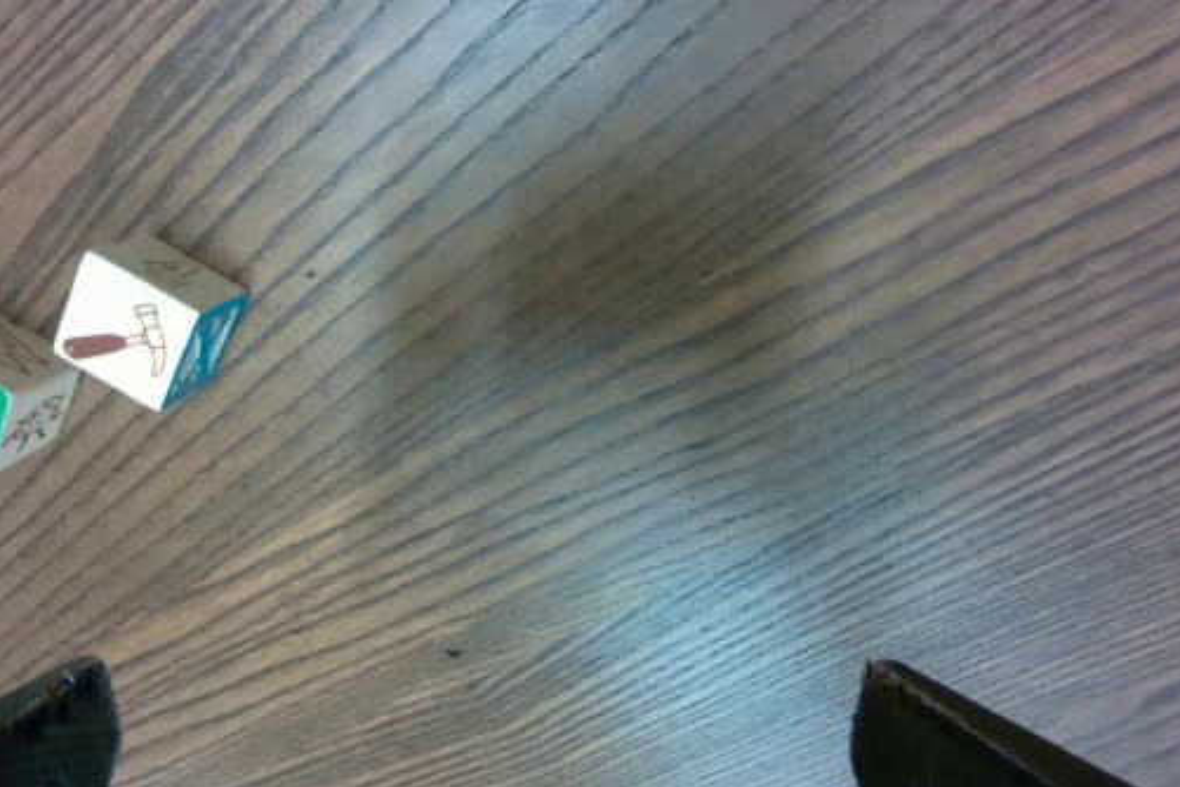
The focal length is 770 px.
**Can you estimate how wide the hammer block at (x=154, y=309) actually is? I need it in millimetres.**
39 mm

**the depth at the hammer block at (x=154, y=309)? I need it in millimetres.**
179 mm

